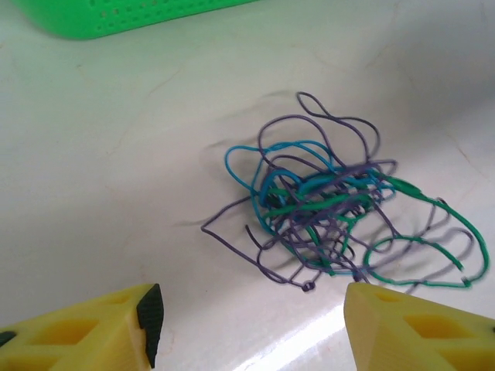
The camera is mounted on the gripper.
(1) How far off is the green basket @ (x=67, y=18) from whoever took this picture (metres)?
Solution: 0.167
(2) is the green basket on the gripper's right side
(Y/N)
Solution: N.
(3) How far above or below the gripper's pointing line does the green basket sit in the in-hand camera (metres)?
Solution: 0.083 up
